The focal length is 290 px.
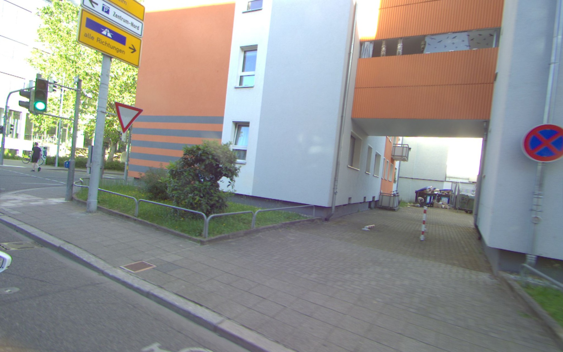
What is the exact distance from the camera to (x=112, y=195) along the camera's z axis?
8.99m

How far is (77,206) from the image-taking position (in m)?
7.92

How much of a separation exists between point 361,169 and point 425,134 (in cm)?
297

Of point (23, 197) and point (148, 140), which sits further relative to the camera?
point (148, 140)

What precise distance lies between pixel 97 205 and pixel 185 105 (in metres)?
6.17

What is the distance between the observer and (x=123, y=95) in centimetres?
3107

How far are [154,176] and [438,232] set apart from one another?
32.0 feet

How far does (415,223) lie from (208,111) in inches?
378

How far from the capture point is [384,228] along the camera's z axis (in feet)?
32.1

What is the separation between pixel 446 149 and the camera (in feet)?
92.4

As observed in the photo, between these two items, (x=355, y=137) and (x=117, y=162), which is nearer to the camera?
(x=355, y=137)

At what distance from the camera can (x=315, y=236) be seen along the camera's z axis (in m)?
7.12

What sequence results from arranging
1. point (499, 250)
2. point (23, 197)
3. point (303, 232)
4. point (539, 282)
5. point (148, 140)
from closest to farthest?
point (539, 282) → point (499, 250) → point (303, 232) → point (23, 197) → point (148, 140)

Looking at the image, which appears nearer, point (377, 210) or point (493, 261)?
point (493, 261)

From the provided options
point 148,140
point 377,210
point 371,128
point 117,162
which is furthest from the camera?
point 117,162

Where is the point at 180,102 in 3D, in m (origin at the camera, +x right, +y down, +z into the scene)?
(-4.41, -3.35, 12.43)

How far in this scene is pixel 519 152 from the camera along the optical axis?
194 inches

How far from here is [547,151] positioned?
4575 millimetres

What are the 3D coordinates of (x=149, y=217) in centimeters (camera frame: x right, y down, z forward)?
(-310, 75, 672)

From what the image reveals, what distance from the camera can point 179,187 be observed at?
6.83 m

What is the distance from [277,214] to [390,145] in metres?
15.6

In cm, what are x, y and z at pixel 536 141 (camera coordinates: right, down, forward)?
(409, -66, 466)

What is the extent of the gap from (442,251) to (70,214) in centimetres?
890
